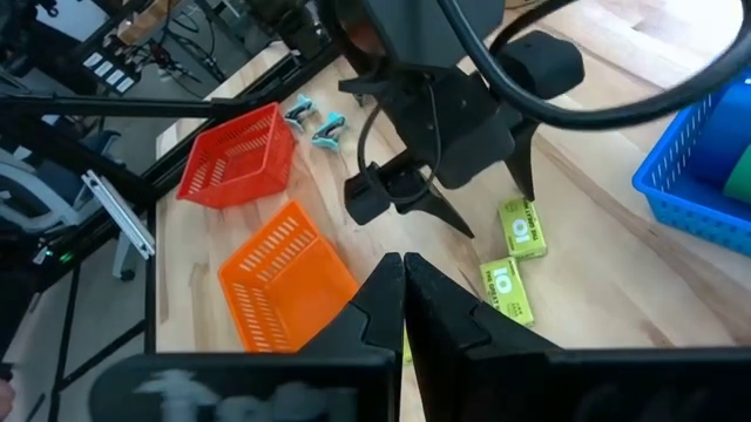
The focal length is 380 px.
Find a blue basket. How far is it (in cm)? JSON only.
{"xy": [692, 206], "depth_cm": 22.0}
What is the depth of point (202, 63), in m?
1.707
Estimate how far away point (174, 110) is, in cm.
54.8
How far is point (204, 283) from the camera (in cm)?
48.1
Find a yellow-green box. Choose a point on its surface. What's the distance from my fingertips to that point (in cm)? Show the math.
Where the fingertips would meet: pixel (410, 275), depth: about 10.9 cm
Yellow-green box: pixel (522, 230), depth: about 30.7 cm
Forward = object depth - fingertip depth = 30.7 - 10.9 = 19.8 cm
Right of the fingertips: about 11.0 cm
Down from the fingertips: about -0.3 cm
Straight-line distance = sqrt(forward^2 + right^2 + down^2) = sqrt(19.8^2 + 11.0^2 + (-0.3)^2) = 22.7 cm
